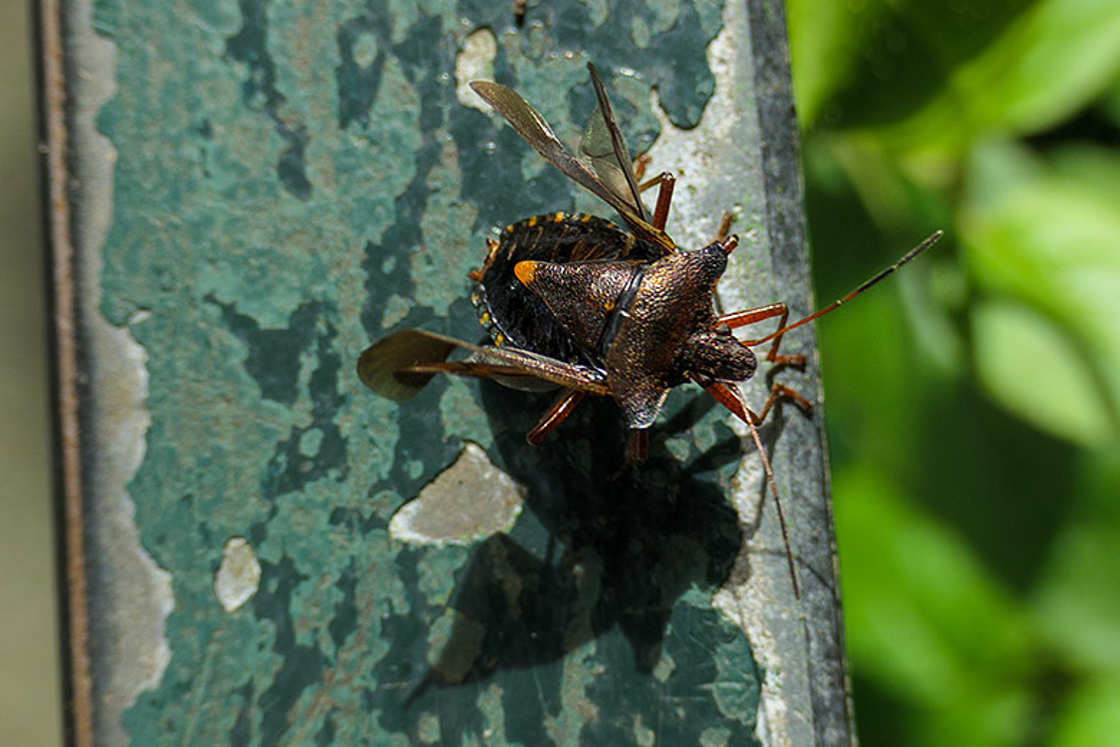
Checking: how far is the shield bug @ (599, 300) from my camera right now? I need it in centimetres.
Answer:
5.7
